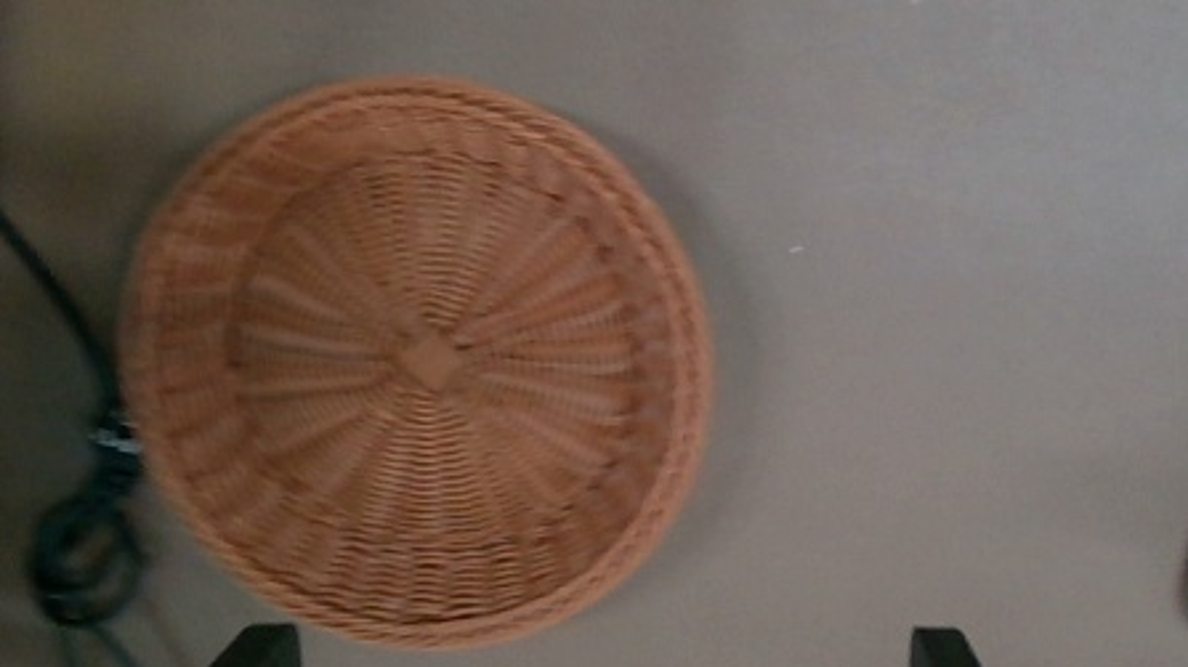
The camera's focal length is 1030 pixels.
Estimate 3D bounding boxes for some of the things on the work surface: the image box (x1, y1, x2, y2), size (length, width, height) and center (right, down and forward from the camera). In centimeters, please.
- brown wicker basket: [122, 80, 712, 646], [28.3, 28.1, 6.1], [-8.4, 1.7, 54.8] cm

